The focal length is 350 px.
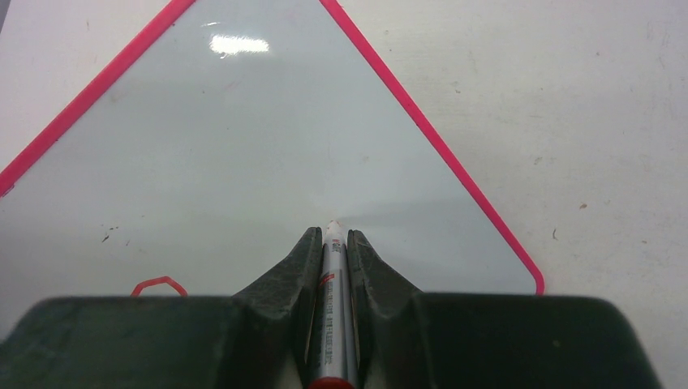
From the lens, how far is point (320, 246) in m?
0.124

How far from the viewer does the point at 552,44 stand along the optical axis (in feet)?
0.924

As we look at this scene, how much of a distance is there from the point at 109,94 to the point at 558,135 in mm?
290

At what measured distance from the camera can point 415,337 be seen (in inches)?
1.33

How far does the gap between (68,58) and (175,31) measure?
0.462 metres

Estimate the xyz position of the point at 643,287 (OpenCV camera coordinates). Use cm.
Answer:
(20.4, 6.3, 23.4)

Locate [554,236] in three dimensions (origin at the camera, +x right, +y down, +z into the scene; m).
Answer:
(0.156, 0.031, 0.256)

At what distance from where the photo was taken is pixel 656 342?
22.7cm

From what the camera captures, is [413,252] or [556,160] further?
[556,160]

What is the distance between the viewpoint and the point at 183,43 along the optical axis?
0.478 feet

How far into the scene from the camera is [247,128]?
15.9 centimetres

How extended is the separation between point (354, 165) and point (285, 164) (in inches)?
1.29

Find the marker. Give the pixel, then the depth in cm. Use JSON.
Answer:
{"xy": [333, 275], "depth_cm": 11.0}

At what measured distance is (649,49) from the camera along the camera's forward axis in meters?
0.260

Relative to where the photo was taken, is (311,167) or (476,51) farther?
(476,51)

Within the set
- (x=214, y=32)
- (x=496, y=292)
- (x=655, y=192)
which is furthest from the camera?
(x=655, y=192)

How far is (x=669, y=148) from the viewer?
0.244 m

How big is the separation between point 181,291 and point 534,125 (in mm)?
272
